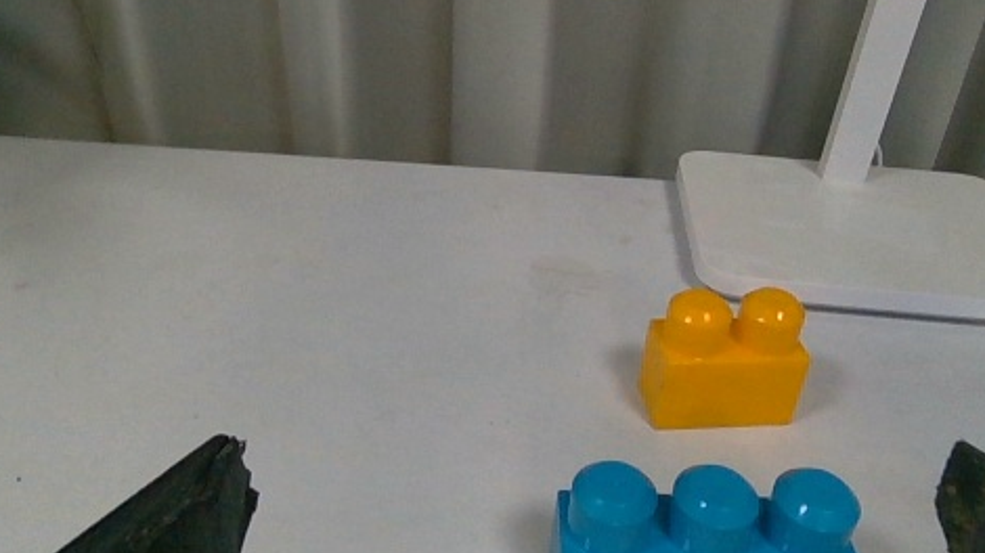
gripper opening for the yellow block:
6.9 centimeters
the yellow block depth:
35.4 centimeters
